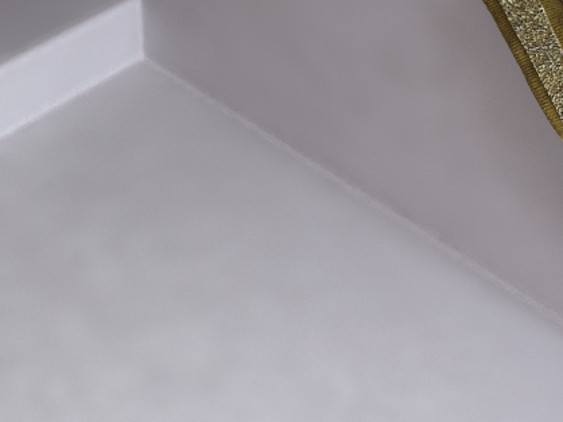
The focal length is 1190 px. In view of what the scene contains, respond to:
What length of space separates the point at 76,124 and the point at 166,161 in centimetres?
18

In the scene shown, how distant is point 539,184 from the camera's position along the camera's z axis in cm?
162

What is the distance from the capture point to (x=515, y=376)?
5.38 feet

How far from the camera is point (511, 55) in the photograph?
60.9 inches

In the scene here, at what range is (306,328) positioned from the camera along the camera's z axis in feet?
5.54

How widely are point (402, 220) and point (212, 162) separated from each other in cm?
32

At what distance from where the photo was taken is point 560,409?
5.25 ft

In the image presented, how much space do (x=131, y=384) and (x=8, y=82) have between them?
0.59 meters

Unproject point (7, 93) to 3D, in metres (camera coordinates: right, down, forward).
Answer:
(-0.44, -0.19, 1.93)

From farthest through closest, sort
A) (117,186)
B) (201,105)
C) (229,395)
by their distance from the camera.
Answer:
(201,105)
(117,186)
(229,395)

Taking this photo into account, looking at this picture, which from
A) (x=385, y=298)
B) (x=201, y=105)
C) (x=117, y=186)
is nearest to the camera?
(x=385, y=298)

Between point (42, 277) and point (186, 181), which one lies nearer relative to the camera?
point (42, 277)

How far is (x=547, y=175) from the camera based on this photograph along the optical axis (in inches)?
63.1

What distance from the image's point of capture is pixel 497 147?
5.39 ft

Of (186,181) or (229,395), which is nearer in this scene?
(229,395)

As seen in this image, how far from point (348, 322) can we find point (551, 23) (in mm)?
513

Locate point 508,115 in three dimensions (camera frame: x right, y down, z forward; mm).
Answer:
(304, -128, 1599)

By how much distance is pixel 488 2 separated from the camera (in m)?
1.50

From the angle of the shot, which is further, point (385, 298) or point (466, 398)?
point (385, 298)

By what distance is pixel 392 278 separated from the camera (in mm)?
1766

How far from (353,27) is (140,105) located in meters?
0.47

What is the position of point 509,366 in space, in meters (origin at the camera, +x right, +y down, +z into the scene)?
(0.32, 0.22, 1.65)

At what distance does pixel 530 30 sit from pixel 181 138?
2.31 ft
